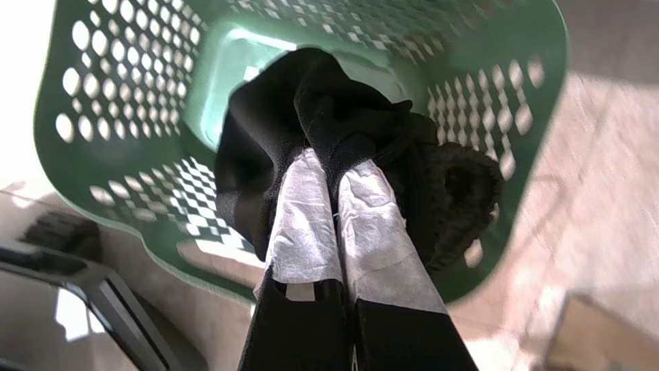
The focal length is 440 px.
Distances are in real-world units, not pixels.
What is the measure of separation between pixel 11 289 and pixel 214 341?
1.058ft

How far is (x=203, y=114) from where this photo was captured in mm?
612

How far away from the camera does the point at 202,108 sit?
23.95 inches

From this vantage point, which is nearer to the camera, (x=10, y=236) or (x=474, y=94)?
(x=474, y=94)

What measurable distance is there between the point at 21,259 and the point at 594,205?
0.722 m

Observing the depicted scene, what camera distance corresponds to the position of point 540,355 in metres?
0.692

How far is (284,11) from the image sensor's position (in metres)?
0.539

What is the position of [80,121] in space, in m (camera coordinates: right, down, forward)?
(-0.218, -0.056, 0.373)

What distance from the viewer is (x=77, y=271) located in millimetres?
438

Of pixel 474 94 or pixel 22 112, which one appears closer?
pixel 474 94

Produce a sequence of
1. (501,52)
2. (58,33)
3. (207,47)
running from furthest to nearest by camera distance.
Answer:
(207,47)
(501,52)
(58,33)

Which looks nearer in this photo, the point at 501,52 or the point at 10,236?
the point at 501,52

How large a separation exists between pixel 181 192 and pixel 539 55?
35.3cm

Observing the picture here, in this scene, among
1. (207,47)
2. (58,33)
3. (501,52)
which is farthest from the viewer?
(207,47)

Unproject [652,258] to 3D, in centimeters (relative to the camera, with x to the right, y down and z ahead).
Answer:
(46.3, 10.4, 67.9)

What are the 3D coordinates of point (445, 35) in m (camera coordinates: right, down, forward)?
(0.117, -0.154, 0.464)

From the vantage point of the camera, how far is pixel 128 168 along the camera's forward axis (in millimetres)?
430

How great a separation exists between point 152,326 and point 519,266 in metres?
0.510

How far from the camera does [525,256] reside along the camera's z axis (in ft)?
2.201

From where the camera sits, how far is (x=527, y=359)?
2.272ft

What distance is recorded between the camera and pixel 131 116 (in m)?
0.459

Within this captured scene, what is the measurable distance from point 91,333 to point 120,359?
3.7 cm

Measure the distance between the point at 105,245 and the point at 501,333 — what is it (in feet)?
1.976
